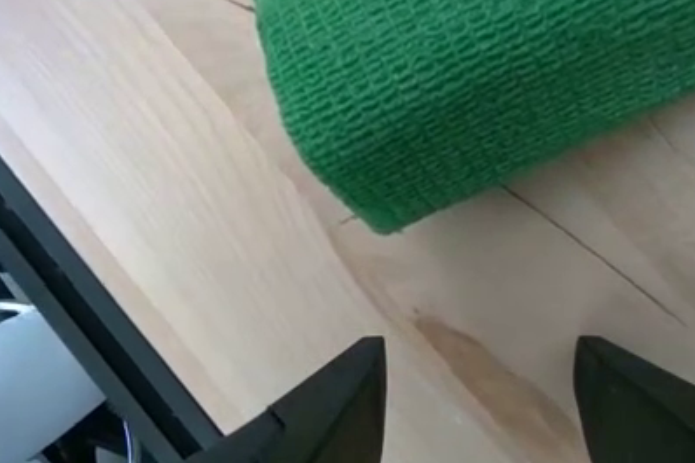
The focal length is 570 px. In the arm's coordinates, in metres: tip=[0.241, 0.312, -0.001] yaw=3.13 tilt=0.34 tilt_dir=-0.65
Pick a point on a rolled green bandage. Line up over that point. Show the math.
Rolled green bandage: at (578, 55)
Spot straight below the gripper: (493, 350)
Error right in the image ≈ 0.015 m
Error up in the image ≈ 0.050 m
Image right, in the arm's axes = (cos(yaw), sin(yaw)) = (cos(3.13), sin(3.13)) = (-1.000, 0.012)
Image up, in the arm's axes = (-sin(yaw), cos(yaw)) = (-0.012, -1.000)
Move = error right × image right + error up × image up = 0.015 × (-1.000, 0.012) + 0.050 × (-0.012, -1.000) = (-0.016, -0.050) m
New position = tip + move = (0.241, 0.312) + (-0.016, -0.050) = (0.225, 0.262) m
Length of the move = √((-0.016)² + (-0.050)²) = 0.052 m
Lined up already (within 0.02 m)? 0.052 ≥ 0.02, so no
